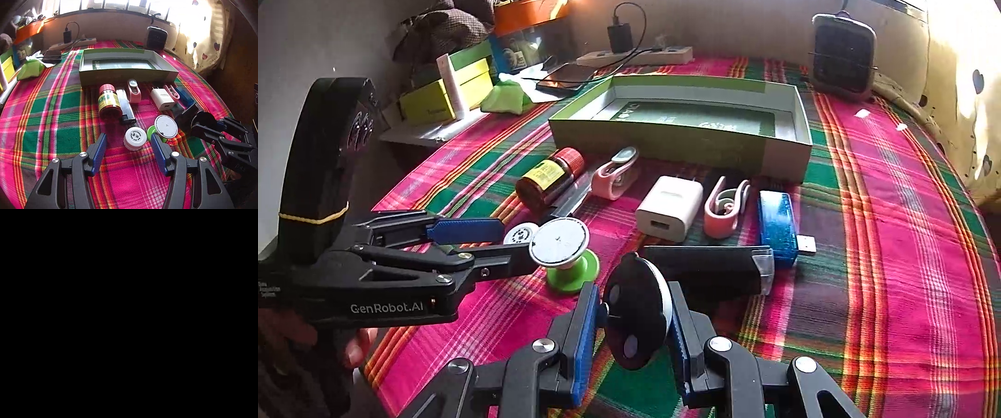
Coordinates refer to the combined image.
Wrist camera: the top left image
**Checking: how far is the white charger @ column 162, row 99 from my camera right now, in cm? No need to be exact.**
~16 centimetres

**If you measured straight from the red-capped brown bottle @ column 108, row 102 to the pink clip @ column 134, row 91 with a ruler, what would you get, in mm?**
~61 millimetres

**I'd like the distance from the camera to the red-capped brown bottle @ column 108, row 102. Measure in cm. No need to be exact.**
~13 centimetres

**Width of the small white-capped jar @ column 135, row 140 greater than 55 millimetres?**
no

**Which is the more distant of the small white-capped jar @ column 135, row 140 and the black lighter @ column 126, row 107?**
the black lighter

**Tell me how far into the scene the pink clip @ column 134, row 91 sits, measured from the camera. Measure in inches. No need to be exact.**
~7 inches

